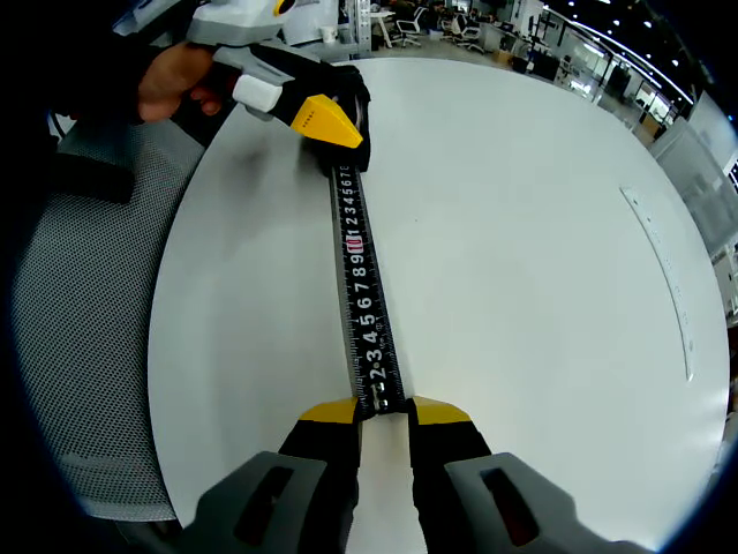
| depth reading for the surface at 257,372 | 0.131 m |
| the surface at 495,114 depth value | 0.249 m |
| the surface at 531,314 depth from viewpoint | 0.142 m |
